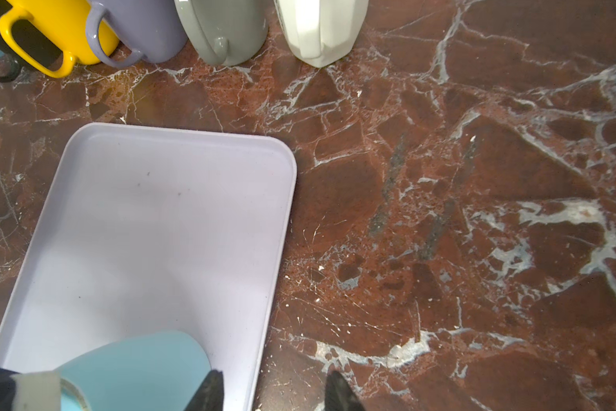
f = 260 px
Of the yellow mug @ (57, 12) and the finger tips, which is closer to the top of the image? the yellow mug @ (57, 12)
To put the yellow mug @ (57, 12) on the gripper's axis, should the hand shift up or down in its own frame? up
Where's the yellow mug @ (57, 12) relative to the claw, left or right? left
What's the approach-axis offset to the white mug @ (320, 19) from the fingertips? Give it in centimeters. 18.8
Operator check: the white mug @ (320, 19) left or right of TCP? right
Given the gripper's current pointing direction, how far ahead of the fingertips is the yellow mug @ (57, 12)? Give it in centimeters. 27.9
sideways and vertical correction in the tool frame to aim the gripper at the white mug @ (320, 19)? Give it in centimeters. right by 4.2 and up by 13.2
